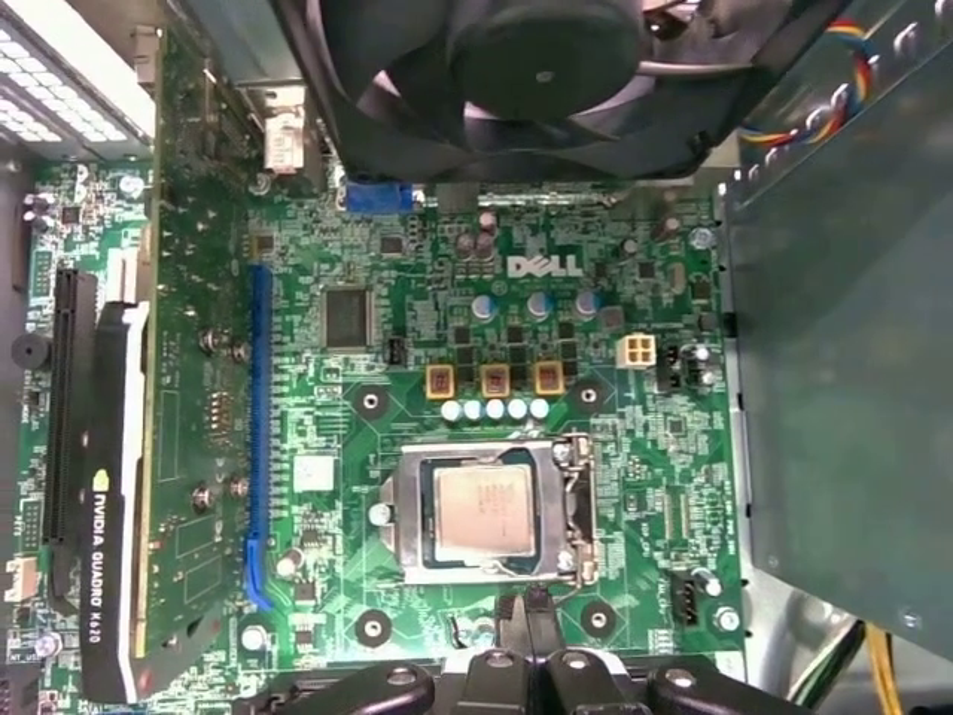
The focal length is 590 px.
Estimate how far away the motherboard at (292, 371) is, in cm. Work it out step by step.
Physical size ≈ 24.0 cm
Opposite edges: (25, 374), (724, 368)
Size in the image = sqrt((724 - 25)^2 + (374 - 368)^2) = 699 px
Depth = focal length * physical size / size in the image = 590 * 24.0 / 699 = 20.3 cm
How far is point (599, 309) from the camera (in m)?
0.201
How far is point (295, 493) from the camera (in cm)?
19.7
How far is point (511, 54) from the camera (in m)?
0.108
